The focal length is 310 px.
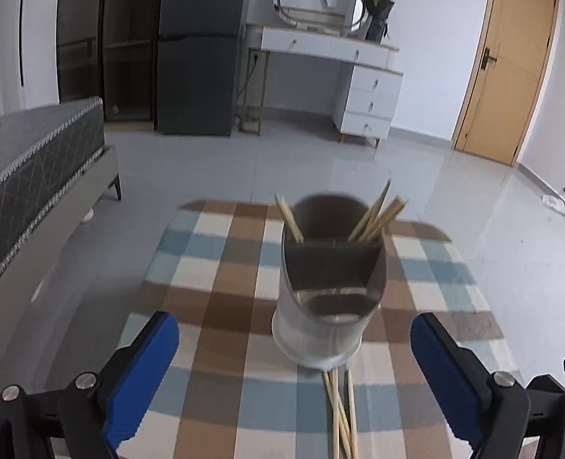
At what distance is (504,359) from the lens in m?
0.352

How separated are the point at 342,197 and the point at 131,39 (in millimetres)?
1873

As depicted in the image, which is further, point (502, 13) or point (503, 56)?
point (503, 56)

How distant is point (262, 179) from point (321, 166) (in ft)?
1.277

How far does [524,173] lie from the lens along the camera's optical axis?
94.02 inches

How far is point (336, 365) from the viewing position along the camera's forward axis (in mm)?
331

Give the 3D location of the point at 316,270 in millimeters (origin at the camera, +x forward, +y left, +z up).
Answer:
(318, -36, -43)

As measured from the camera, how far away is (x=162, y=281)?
0.422 m

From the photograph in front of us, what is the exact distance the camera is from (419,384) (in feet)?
1.072

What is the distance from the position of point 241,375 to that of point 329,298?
0.463 ft

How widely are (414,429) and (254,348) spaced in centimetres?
22.2

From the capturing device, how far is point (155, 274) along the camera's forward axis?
1.408 ft

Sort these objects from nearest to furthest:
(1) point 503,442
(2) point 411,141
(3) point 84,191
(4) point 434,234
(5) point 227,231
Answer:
(1) point 503,442 → (5) point 227,231 → (4) point 434,234 → (3) point 84,191 → (2) point 411,141

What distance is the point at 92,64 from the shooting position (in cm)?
148.8

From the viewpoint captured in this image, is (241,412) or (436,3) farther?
(436,3)

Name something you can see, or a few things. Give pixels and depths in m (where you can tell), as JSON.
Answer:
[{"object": "table", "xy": [215, 398], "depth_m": 0.294}, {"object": "holder", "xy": [326, 290]}]

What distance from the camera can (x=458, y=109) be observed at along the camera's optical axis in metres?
2.195

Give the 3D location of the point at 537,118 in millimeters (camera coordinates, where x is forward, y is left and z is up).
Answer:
(2112, -2550, 1140)
